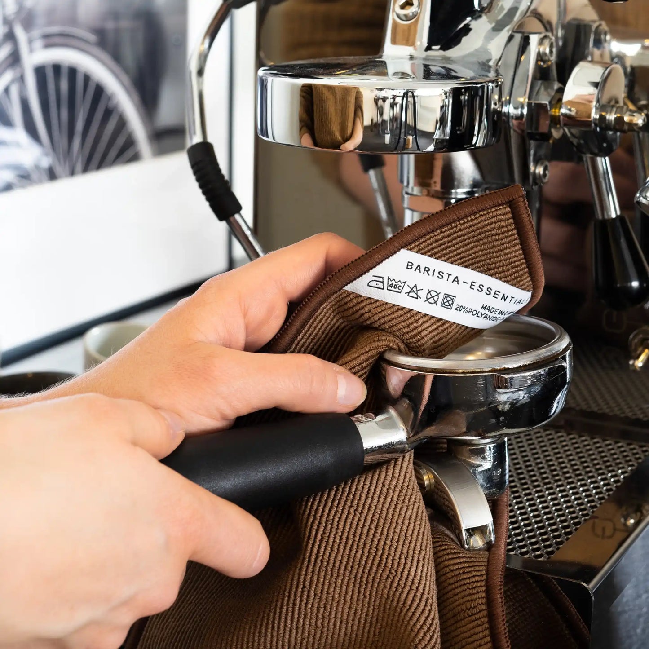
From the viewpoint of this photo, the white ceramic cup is 95.9 cm away.
